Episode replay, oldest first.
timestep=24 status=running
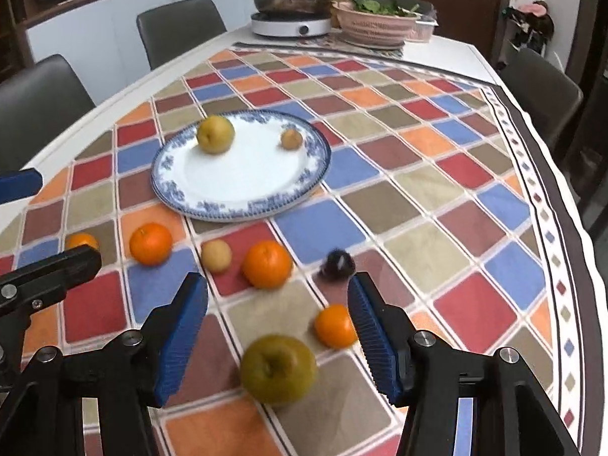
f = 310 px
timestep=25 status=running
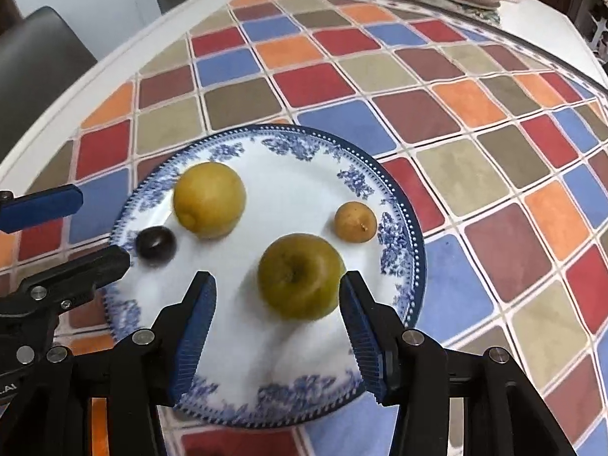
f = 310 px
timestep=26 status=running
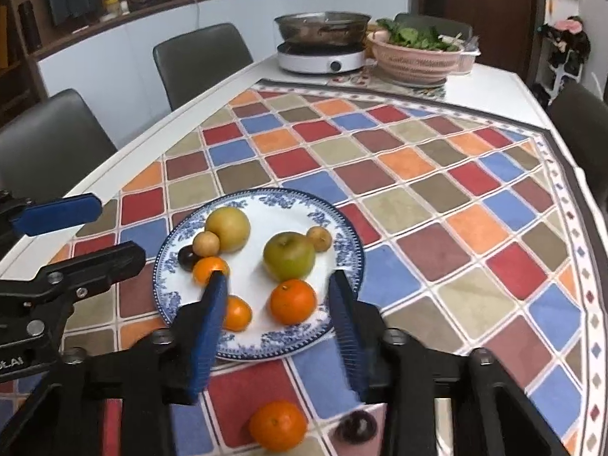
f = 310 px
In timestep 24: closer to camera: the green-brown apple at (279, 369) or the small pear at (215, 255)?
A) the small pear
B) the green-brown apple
B)

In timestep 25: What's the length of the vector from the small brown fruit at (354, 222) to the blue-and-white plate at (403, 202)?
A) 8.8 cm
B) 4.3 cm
B)

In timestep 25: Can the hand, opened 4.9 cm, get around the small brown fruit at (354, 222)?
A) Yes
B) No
A)

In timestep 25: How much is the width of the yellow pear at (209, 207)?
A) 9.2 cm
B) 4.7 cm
B)

